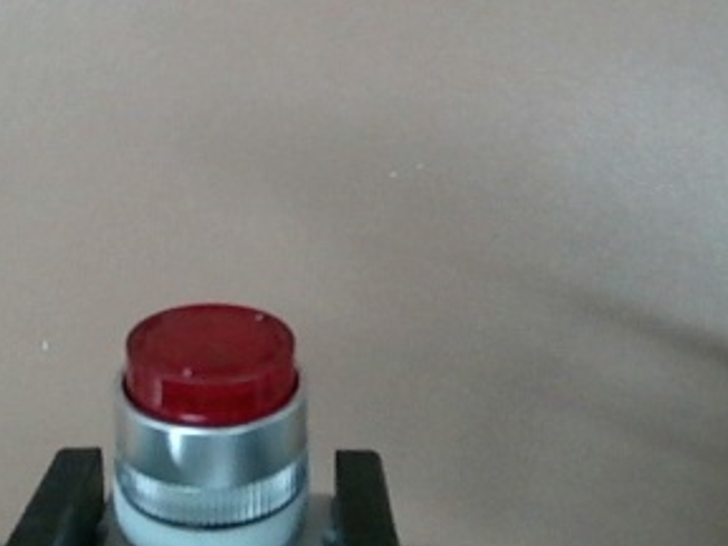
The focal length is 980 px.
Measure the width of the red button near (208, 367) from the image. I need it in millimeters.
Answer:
23
